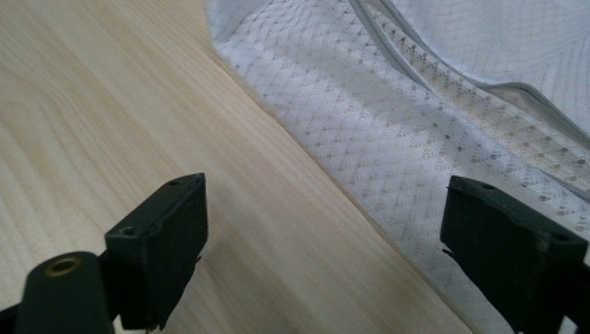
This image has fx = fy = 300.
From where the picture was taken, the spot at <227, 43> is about 15 centimeters away.
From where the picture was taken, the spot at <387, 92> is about 13 centimeters away.
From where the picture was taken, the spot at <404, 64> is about 15 centimeters away.
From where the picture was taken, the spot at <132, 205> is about 11 centimeters away.
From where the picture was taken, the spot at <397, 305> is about 10 centimeters away.
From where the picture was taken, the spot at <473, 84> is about 14 centimeters away.
